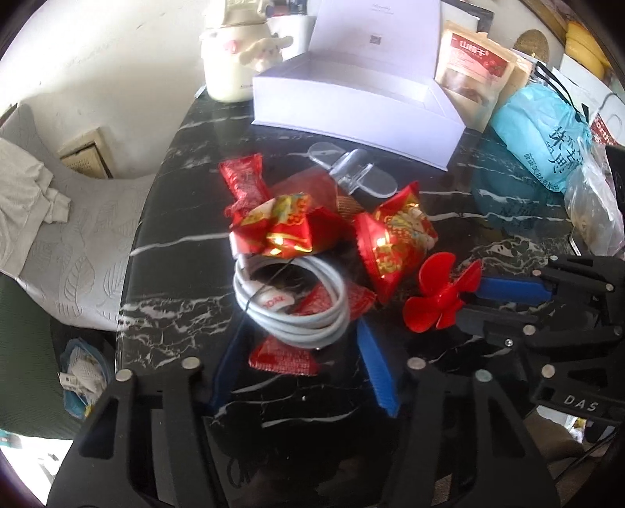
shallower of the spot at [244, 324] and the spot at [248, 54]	spot at [244, 324]
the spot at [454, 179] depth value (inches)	8.0
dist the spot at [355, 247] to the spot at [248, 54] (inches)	9.4
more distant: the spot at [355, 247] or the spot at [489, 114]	spot at [489, 114]
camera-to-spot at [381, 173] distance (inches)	6.4
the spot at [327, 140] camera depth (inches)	8.7
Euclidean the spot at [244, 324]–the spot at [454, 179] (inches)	9.2
